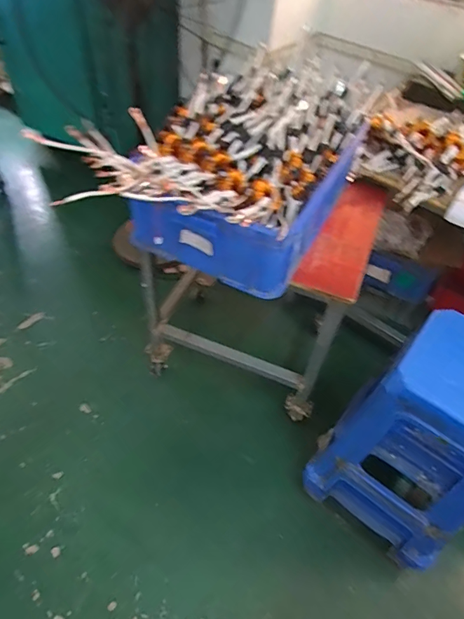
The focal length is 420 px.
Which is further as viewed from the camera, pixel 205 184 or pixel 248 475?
pixel 248 475

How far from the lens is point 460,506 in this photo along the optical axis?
3.316ft

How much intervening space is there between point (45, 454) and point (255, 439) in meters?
0.747

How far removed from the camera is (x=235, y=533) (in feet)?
4.363

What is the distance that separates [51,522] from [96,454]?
249 millimetres

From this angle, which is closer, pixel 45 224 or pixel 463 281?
pixel 463 281

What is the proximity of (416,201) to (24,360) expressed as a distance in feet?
5.094

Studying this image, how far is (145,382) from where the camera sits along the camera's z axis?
67.11 inches

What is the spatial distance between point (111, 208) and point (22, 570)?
157.8 cm

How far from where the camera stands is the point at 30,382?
1.654 meters

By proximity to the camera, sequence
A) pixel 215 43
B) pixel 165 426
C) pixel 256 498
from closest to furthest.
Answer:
1. pixel 256 498
2. pixel 165 426
3. pixel 215 43

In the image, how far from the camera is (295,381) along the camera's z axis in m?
1.416

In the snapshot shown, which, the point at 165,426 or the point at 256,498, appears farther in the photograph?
the point at 165,426

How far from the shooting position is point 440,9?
1809 mm

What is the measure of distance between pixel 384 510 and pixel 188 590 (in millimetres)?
607

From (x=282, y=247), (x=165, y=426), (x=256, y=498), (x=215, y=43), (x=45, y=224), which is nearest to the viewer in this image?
(x=282, y=247)

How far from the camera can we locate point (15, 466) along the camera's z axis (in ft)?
4.709

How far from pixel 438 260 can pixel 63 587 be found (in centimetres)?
175.4

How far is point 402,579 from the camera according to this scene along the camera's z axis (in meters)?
1.248

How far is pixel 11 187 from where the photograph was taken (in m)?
2.461

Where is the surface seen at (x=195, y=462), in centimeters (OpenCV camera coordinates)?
(-13.0, 54.4, 150.3)

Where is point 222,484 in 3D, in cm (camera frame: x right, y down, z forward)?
(-3.4, 60.1, 145.7)

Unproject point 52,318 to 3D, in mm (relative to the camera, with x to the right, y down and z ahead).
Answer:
(-802, 38, 1895)
